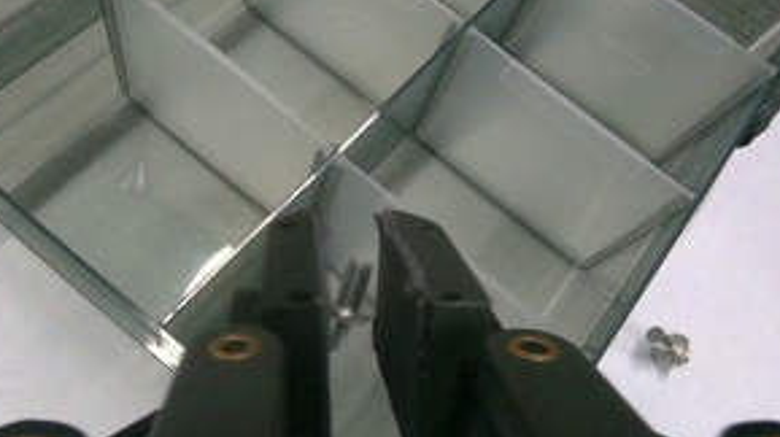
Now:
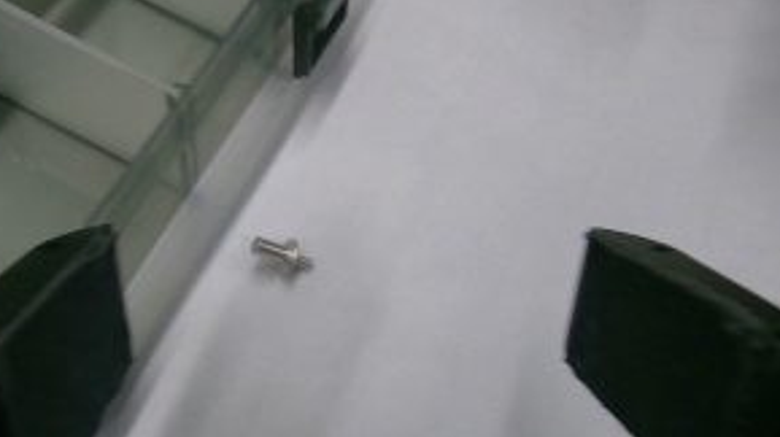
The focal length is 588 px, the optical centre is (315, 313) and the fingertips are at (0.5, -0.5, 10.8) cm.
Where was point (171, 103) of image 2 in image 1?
[672, 204]
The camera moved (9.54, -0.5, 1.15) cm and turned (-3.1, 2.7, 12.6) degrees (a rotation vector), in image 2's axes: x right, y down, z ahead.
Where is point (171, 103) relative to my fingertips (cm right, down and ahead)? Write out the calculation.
Match in image 1: (672, 204)
Lens distortion: small
With the camera's turn undone = (672, 204) rotated by (3.1, -2.7, -12.6) degrees = (605, 102)
Shift in x = 605 - 171 = 434 px
Pixels from centre = 605 - 315 = 290 px
Depth = (focal length × move right - pixels from centre × move ahead) / shift = (588 × 9.54 - 290 × 1.15) / 434 = (5609.52 - 333.5) / 434 = 5276.02 / 434 = 12.2 cm
Right of the camera = (x - centre x) × depth / focal length = (171 - 315) × 12.2 / 588 = -3.0 cm
Down from the camera = (y - centre y) × depth / focal length = (103 - 313) × 12.2 / 588 = -4.4 cm
Offset = (right, down, depth) - fingertips = (-3.0, -4.4, 12.2) - (0.5, -0.5, 10.8) = (-3.5, -3.9, 1.4) cm
Is that point where the fingertips would close? no
